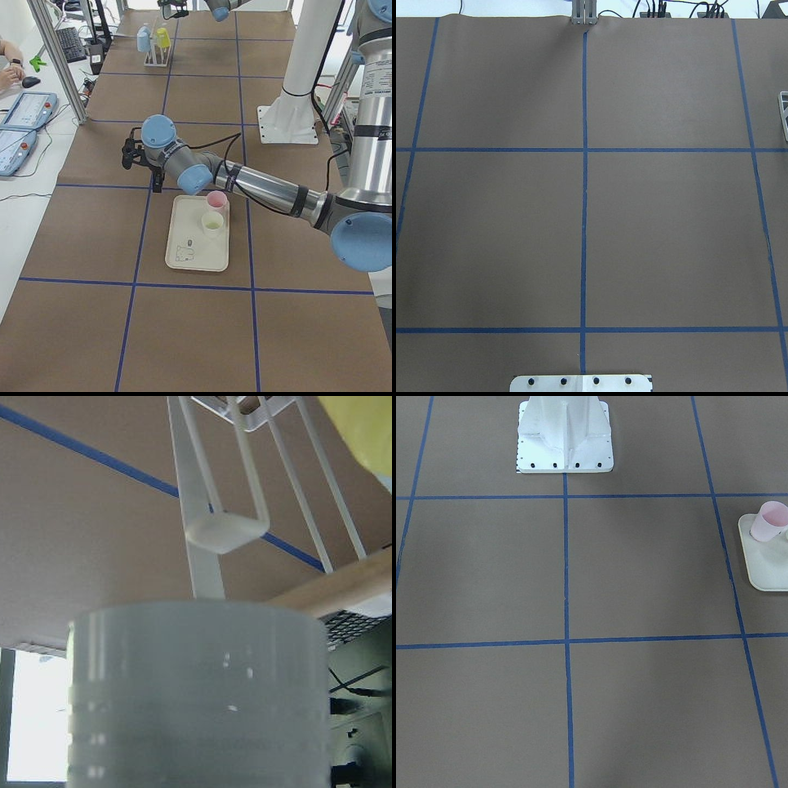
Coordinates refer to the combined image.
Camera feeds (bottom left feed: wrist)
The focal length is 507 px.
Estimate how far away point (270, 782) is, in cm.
9.8
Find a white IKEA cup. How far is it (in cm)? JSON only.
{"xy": [198, 708], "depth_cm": 9.8}
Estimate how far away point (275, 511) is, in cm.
43.9
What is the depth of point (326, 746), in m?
0.111
